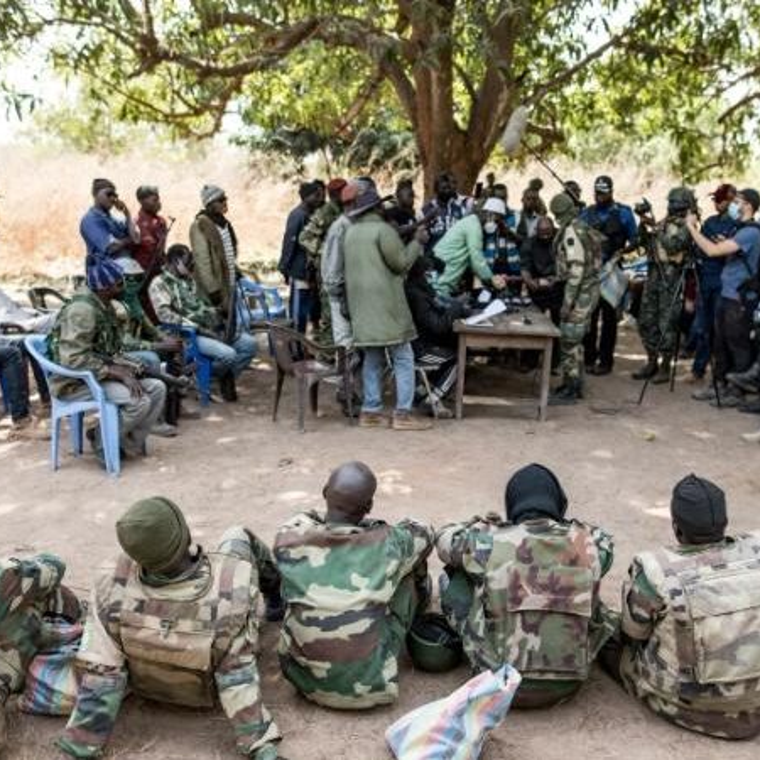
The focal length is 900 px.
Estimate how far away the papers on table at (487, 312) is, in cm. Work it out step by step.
Endpoints: (465, 324), (505, 302)
Real span ≈ 36.4 cm
Span in pixels = sqrt((505 - 465)^2 + (324 - 302)^2) = 46 px
Depth = focal length * real span / span in pixels = 900 * 36.4 / 46 = 712.2 cm
